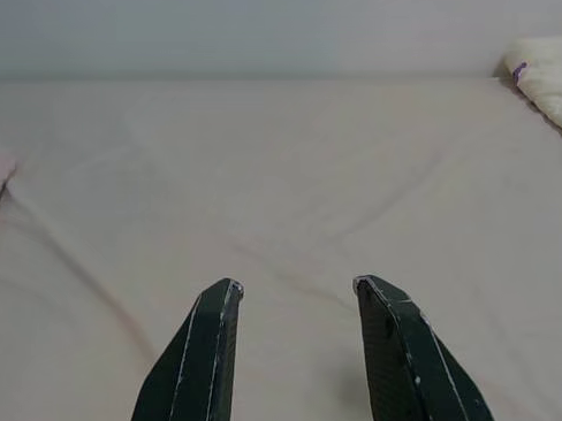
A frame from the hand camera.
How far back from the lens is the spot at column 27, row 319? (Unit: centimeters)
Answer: 46.5
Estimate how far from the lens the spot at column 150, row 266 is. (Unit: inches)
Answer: 20.6
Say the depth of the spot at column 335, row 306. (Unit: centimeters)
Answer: 49.6
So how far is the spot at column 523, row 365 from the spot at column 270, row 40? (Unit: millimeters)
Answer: 680
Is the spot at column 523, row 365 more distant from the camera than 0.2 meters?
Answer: yes
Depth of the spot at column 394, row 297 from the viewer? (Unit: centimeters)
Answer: 9.6
